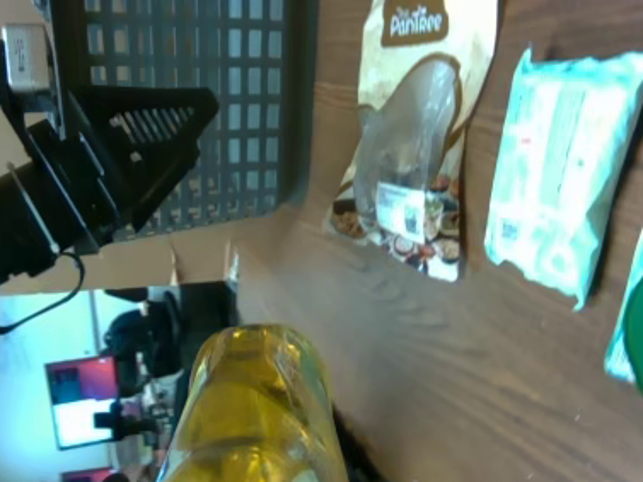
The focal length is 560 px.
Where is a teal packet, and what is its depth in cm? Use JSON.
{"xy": [575, 99], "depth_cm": 27.3}
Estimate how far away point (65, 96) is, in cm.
28.6
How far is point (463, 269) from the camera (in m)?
0.409
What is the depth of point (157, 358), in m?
3.688
